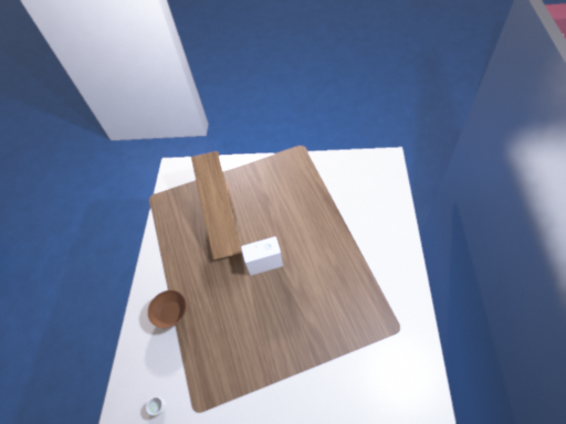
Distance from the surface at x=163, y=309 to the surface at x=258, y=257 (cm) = 24cm
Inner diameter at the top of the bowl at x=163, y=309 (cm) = 8cm
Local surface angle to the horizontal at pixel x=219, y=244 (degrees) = 30°
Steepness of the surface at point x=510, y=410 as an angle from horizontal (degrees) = 90°
